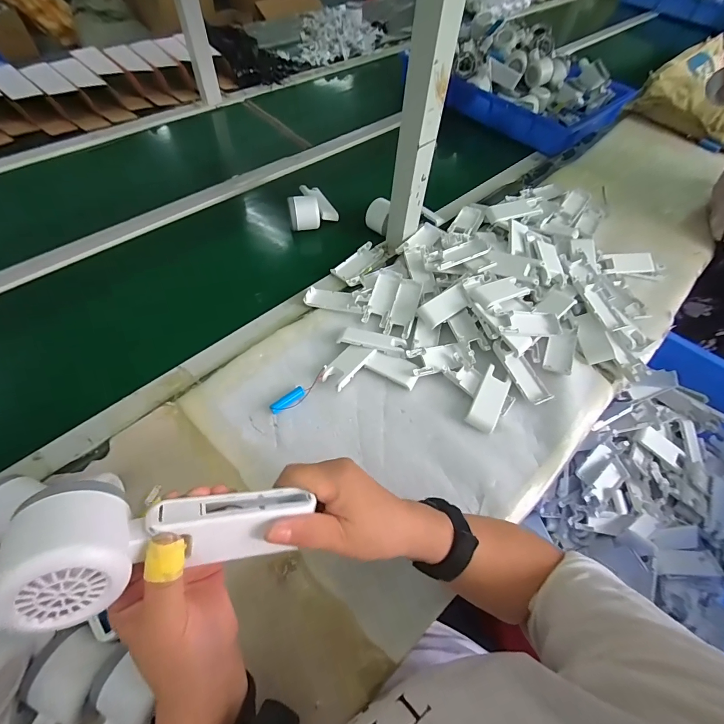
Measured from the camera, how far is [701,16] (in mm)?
1109

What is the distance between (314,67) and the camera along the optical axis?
100.5cm

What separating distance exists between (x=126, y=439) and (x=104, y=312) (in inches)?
18.42

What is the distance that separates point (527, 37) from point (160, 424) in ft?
3.871

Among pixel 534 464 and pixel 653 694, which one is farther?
pixel 534 464

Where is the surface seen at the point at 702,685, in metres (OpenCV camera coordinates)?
(0.181, 0.172, 0.192)

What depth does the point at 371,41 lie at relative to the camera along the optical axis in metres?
1.106

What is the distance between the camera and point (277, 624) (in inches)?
14.29

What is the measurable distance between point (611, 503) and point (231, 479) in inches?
22.94

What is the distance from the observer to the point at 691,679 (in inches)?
7.71

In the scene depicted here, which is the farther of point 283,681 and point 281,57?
point 281,57

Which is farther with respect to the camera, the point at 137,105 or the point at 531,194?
the point at 137,105

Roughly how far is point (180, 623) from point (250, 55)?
1280mm

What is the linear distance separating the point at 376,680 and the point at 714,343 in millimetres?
919

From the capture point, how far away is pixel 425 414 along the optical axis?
0.492 metres

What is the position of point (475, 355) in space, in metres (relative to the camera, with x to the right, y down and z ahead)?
(0.168, -0.010, 0.532)

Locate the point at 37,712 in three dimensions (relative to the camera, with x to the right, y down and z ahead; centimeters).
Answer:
(-26.4, 28.5, 29.4)

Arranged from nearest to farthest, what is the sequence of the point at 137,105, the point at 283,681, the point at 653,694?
1. the point at 653,694
2. the point at 283,681
3. the point at 137,105

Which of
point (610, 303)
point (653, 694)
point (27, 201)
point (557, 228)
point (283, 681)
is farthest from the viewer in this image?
point (27, 201)

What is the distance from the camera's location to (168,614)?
0.214 metres

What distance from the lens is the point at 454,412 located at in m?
0.493

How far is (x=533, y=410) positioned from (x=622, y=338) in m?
0.202

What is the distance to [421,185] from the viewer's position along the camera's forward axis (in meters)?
0.566
